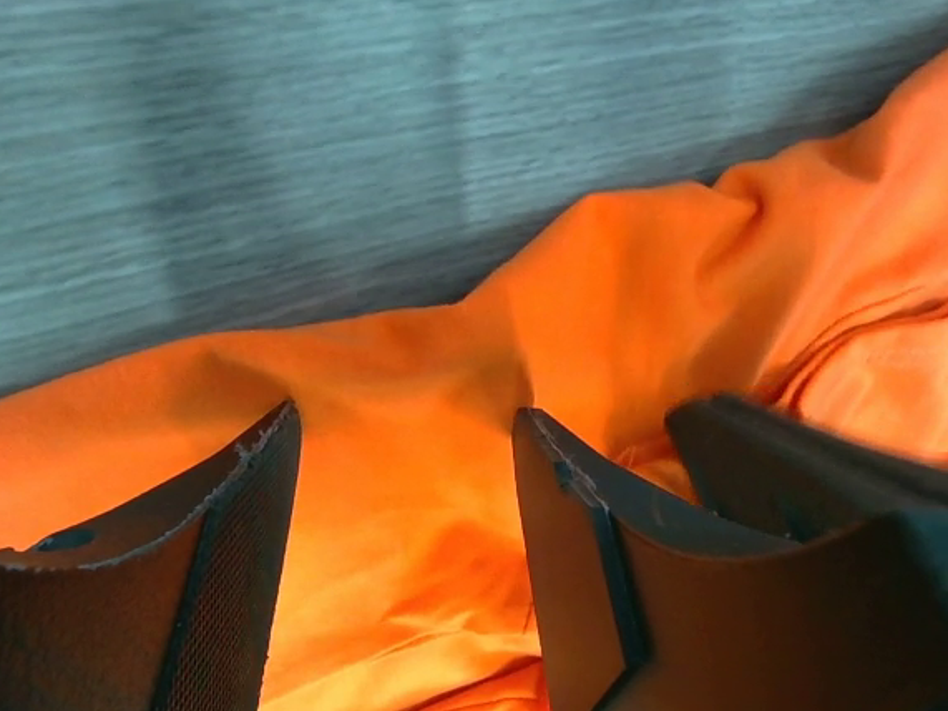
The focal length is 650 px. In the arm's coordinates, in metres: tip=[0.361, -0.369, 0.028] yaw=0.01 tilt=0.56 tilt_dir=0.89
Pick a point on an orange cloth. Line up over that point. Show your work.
Orange cloth: pixel (791, 283)
Spot straight below the gripper: (407, 412)
Offset right in the image ≈ 0.100 m
Offset up in the image ≈ 0.022 m
Image right, in the arm's axes = (cos(yaw), sin(yaw)) = (cos(0.01), sin(0.01)) = (1.000, 0.010)
Image up, in the arm's axes = (-sin(yaw), cos(yaw)) = (-0.010, 1.000)
Move = offset right × image right + offset up × image up = 0.100 × (1.000, 0.010) + 0.022 × (-0.010, 1.000) = (0.100, 0.023) m
Target = tip + move = (0.361, -0.369) + (0.100, 0.023) = (0.461, -0.346) m
Length of the move = √(0.100² + 0.023²) = 0.103 m
Lined up to begin with (within 0.02 m)? 0.103 ≥ 0.02, so no
